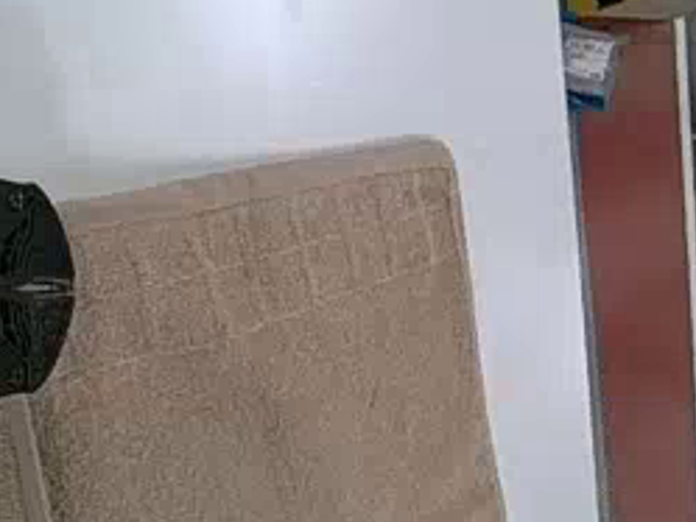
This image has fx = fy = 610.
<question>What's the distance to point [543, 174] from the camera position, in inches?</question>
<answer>18.1 in</answer>
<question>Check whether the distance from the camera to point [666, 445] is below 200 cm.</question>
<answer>no</answer>
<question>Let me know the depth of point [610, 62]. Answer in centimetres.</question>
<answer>192.2 cm</answer>
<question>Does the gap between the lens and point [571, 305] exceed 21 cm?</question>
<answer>yes</answer>
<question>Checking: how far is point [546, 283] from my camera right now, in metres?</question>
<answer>0.464 m</answer>
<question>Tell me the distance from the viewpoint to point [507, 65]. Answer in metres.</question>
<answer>0.434 m</answer>
